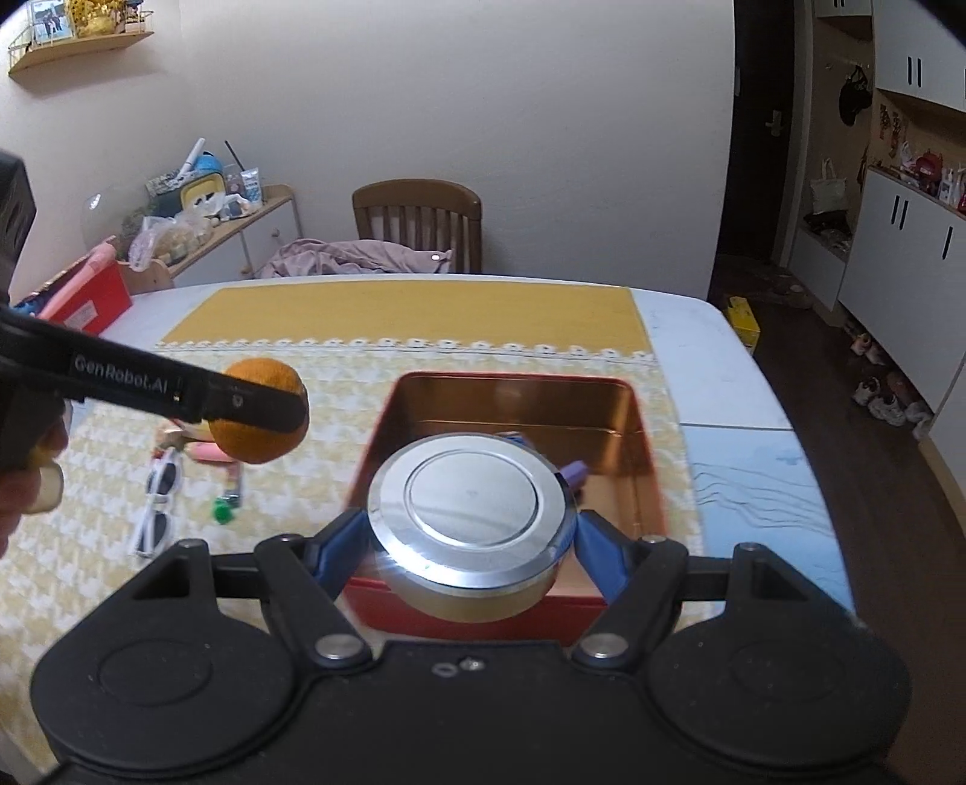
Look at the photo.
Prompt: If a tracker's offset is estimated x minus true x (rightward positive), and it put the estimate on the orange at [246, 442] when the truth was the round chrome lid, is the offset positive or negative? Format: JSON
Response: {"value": "negative"}

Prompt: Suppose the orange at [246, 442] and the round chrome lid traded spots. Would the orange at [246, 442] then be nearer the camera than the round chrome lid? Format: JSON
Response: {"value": "yes"}

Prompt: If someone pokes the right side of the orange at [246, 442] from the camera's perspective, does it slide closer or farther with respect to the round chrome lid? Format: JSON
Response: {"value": "farther"}

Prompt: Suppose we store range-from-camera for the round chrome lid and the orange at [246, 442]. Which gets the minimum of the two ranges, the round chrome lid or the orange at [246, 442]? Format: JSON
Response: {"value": "the round chrome lid"}

